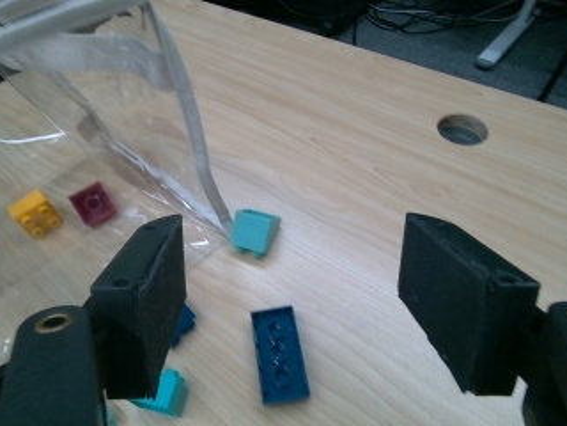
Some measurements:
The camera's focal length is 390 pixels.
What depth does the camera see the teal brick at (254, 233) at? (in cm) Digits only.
31.5
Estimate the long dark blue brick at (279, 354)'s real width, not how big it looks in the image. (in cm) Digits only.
3.2
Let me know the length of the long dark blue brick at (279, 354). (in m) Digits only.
0.062
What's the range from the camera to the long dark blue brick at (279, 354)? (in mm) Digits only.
268
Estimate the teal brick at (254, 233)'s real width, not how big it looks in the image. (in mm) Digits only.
35
